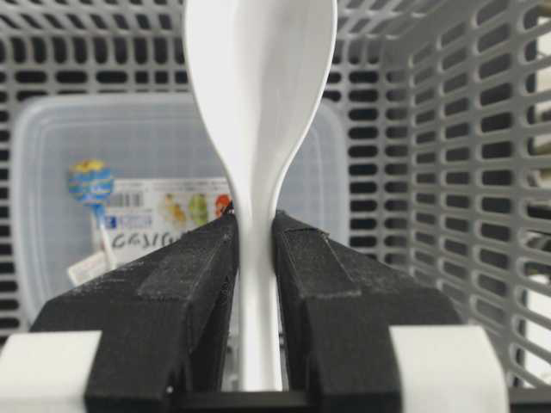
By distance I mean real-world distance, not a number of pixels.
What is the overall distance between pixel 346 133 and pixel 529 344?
20.4cm

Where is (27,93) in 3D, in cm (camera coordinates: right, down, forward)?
(-18.2, -8.4, 41.8)

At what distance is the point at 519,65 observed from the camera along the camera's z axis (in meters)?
0.293

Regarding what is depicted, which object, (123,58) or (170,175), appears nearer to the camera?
(170,175)

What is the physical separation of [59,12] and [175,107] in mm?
105

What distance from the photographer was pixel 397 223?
444mm

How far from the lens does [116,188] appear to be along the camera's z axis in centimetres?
33.9

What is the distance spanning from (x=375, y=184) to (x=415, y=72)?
92mm

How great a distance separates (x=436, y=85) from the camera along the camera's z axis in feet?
1.245

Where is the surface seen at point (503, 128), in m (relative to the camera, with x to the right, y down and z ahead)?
(0.163, -0.051, 0.375)

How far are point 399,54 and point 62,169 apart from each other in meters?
0.261

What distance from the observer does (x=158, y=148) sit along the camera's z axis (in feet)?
1.117

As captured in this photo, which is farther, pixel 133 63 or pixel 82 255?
pixel 133 63

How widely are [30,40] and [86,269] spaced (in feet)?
0.609

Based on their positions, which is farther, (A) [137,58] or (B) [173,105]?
(A) [137,58]

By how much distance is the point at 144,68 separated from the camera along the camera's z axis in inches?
16.24

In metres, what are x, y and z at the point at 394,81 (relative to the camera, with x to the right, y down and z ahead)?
(0.103, -0.096, 0.434)

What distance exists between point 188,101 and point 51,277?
140 mm

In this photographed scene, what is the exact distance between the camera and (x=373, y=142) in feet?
1.429

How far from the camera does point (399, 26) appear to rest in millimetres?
393

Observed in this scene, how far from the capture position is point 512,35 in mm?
296
